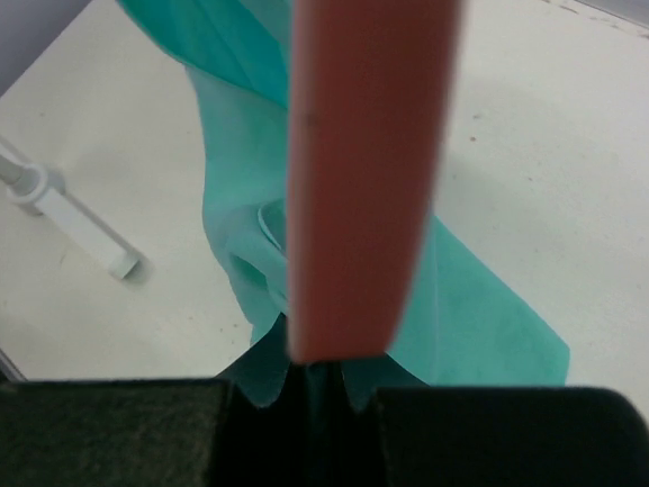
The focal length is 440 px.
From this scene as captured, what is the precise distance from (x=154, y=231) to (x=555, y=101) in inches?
18.08

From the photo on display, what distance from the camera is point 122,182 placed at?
52.9 cm

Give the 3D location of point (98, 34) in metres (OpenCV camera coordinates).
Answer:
(-0.317, -0.294, 0.610)

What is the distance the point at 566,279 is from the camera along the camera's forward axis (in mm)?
411

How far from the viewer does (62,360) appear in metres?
0.47

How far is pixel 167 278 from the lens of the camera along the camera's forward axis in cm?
48.1

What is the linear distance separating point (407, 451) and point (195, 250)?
47.7cm

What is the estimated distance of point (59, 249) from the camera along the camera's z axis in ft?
1.69

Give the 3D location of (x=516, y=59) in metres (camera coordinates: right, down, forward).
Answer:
(0.213, -0.205, 0.486)

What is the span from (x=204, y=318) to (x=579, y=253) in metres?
0.38

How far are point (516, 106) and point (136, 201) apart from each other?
0.44 metres

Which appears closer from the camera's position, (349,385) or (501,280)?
(349,385)

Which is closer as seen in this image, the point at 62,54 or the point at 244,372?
the point at 244,372

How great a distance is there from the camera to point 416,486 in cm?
3.0

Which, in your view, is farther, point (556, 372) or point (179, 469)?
point (556, 372)

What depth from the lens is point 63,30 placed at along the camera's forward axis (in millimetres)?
635

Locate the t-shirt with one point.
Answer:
(258, 189)

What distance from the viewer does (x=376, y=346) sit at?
0.313 feet
